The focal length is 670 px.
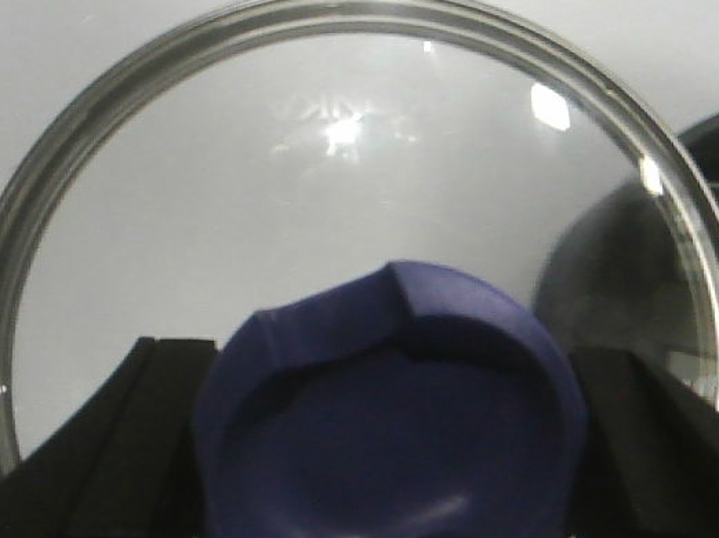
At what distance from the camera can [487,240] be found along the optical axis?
296 mm

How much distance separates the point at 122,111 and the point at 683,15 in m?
0.252

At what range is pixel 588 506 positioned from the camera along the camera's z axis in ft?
0.302

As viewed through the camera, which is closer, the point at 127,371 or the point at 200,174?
the point at 127,371

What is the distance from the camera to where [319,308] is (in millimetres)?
90

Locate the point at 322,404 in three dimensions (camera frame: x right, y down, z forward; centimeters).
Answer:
(-0.5, 1.8, 9.2)

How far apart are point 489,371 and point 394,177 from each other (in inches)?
8.41

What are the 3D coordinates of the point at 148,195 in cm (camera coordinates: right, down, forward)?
(-8.7, -3.1, 28.2)

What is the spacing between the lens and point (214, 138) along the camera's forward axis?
0.284 m

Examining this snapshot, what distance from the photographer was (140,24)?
0.301 m

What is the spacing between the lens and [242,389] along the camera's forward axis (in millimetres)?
86

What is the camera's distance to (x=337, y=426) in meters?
0.092

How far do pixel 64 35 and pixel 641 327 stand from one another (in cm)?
26.7

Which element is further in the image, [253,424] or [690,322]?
[690,322]

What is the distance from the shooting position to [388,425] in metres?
0.092

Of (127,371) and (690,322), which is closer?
(127,371)

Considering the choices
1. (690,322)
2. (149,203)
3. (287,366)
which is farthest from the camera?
(149,203)

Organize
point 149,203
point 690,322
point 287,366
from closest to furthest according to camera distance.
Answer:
point 287,366 → point 690,322 → point 149,203

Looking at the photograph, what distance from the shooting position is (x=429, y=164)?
0.974 feet

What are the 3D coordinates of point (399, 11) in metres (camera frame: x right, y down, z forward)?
(0.009, -0.060, 0.156)

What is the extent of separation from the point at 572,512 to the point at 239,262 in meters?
0.221

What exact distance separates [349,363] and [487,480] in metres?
0.024

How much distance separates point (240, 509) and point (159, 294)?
0.699 ft
